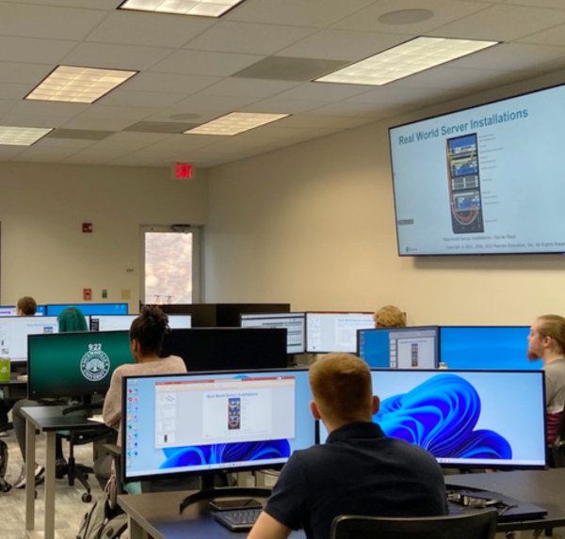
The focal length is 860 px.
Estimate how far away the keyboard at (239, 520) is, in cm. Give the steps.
Endpoints: (213, 516), (260, 512)
Actual size ≈ 13.6 cm
Size in pixels = √((260 − 213)² + (516 − 512)²) = 47 px
Depth = focal length × actual size / size in pixels = 860 × 13.6 / 47 = 248.9 cm
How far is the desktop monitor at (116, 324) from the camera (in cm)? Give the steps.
Endpoints: (89, 318), (137, 317)
Actual size ≈ 38.0 cm
Size in pixels = √((137 − 89)² + (318 − 317)²) = 48 px
Depth = focal length × actual size / size in pixels = 860 × 38.0 / 48 = 680.8 cm
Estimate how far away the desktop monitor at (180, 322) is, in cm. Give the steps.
Endpoints: (168, 321), (191, 321)
Actual size ≈ 18.7 cm
Size in pixels = 191 − 168 = 23 px
Depth = focal length × actual size / size in pixels = 860 × 18.7 / 23 = 699.2 cm
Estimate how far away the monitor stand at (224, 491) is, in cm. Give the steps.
Endpoints: (179, 505), (270, 488)
Actual size ≈ 29.3 cm
Size in pixels = √((270 − 179)² + (505 − 488)²) = 93 px
Depth = focal length × actual size / size in pixels = 860 × 29.3 / 93 = 270.9 cm
